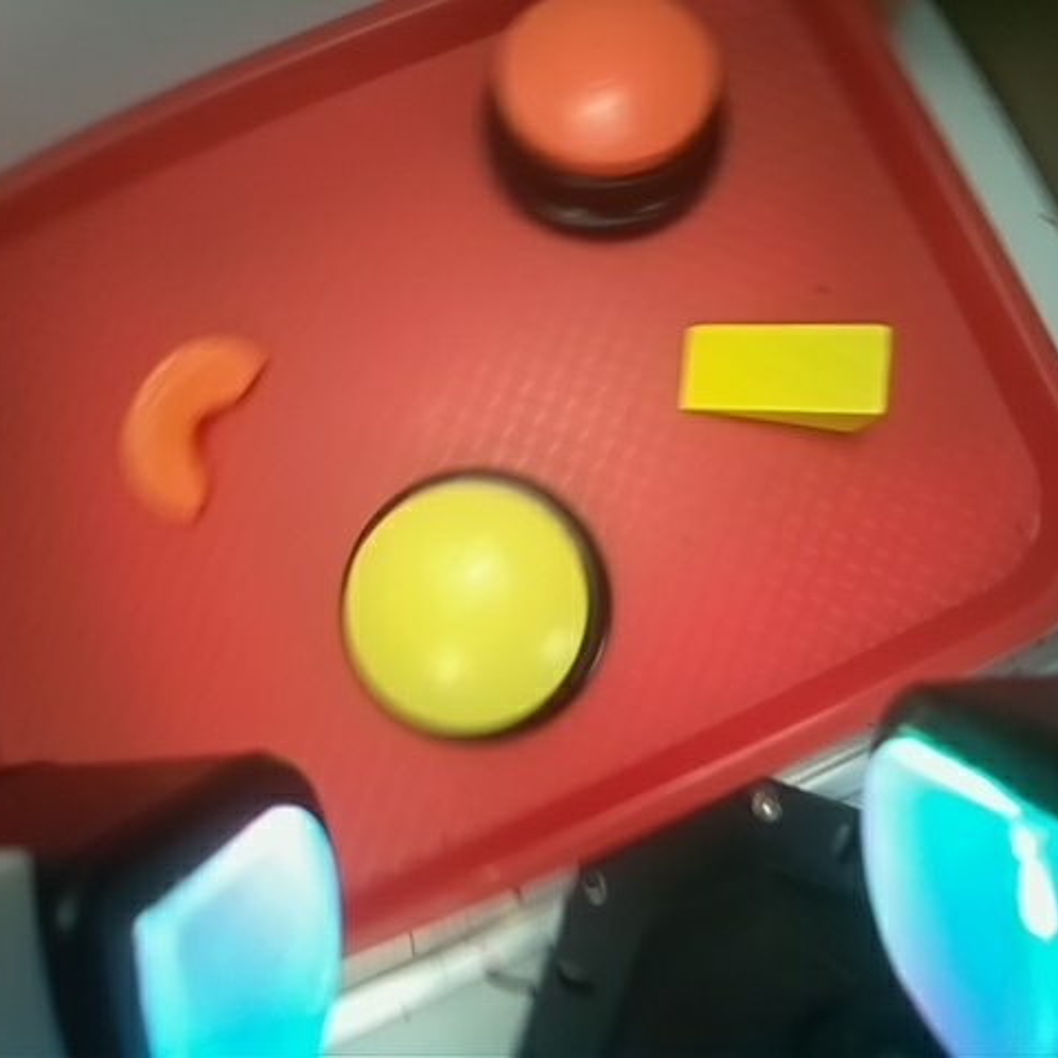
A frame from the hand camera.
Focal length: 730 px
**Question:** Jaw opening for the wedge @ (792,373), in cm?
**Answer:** About 3.3 centimetres

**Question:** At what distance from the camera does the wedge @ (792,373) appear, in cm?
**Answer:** About 24.1 centimetres

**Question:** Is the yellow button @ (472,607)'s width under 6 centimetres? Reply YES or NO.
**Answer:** NO

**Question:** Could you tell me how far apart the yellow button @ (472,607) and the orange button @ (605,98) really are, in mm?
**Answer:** About 166 millimetres

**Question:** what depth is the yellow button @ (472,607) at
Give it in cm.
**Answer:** About 21.1 centimetres

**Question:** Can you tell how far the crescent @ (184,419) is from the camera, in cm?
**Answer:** About 24.2 centimetres

